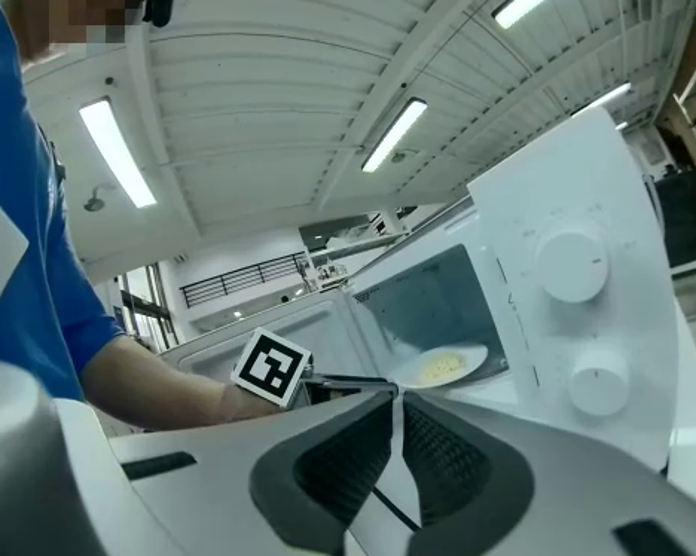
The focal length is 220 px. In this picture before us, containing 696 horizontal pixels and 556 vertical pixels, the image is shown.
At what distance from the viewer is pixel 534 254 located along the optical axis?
101 mm

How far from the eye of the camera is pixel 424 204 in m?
4.29

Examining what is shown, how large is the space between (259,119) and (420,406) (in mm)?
2555

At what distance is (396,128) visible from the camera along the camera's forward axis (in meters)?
2.07

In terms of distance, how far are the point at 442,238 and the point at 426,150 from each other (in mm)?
3770

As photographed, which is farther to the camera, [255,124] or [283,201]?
[283,201]

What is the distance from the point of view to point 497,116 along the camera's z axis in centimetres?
235.8

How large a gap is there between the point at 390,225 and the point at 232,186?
2593 mm

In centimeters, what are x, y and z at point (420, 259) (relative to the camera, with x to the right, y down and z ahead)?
(8.0, -2.1, 24.1)

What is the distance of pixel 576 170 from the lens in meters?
0.07

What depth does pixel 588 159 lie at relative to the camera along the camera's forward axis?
0.204 ft

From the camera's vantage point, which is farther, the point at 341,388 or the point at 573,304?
the point at 341,388

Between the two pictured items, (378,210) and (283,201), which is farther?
(378,210)

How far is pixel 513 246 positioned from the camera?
114mm

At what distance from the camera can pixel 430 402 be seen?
0.280ft

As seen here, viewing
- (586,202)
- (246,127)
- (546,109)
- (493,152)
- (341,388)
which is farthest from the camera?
(493,152)

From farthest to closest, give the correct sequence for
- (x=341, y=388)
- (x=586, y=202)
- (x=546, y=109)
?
1. (x=546, y=109)
2. (x=341, y=388)
3. (x=586, y=202)

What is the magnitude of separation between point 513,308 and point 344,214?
12.807ft

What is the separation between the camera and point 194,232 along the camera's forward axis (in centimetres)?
291.9

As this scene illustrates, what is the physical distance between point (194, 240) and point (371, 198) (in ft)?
9.75

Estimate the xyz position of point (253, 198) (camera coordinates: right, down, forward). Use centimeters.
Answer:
(-137.4, -112.5, 312.8)

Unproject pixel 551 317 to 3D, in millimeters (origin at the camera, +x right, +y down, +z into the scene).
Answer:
(121, 24, 100)

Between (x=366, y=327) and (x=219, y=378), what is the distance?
276 millimetres
